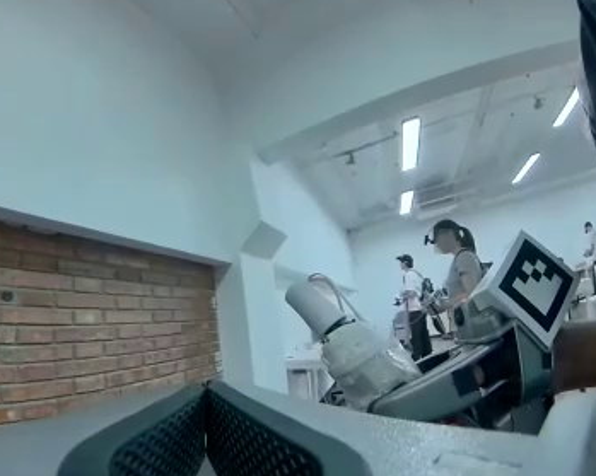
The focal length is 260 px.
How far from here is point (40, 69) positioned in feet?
1.778

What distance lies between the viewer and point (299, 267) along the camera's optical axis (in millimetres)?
2586

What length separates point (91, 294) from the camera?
0.713 metres

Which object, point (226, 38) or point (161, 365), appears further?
point (226, 38)

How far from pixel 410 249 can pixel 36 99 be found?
20.060 feet

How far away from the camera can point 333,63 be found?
5.244 feet

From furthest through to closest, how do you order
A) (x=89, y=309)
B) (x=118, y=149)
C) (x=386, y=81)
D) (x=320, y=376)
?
1. (x=320, y=376)
2. (x=386, y=81)
3. (x=118, y=149)
4. (x=89, y=309)

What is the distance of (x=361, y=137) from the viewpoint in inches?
137.11

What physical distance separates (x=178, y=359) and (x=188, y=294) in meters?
0.338

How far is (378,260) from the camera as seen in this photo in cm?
580.1

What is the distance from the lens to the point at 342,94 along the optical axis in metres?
1.544

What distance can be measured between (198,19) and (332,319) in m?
2.277

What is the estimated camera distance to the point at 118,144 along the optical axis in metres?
0.854

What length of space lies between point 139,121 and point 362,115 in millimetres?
1280

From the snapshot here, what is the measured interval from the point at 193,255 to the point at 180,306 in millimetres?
269

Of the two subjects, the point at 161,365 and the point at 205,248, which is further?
the point at 205,248

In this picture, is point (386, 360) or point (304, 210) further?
point (304, 210)

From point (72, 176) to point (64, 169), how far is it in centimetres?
3.7

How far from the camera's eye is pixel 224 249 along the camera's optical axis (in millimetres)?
1403

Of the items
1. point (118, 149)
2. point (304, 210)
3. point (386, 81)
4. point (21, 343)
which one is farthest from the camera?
point (304, 210)

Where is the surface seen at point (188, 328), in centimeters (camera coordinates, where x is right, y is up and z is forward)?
(-52.4, -45.8, 115.7)

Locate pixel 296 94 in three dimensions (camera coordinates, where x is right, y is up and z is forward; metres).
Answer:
(0.031, 0.951, 1.655)

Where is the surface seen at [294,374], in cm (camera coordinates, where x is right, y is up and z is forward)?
(2.1, -113.2, 204.3)
